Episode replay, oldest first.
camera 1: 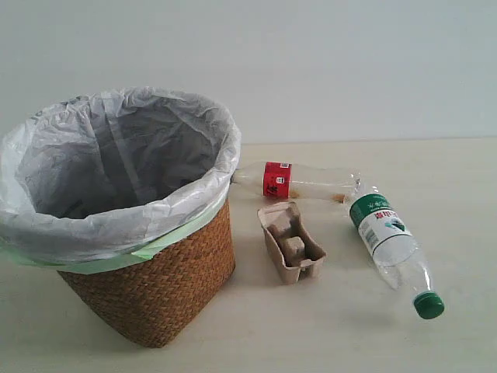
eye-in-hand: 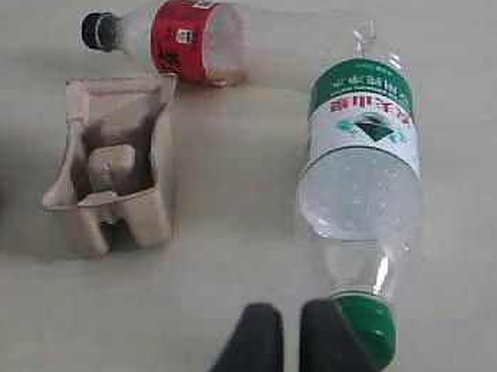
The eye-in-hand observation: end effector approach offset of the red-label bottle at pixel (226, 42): 41.0 cm
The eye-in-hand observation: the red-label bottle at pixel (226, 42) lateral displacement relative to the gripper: left 4.4 cm
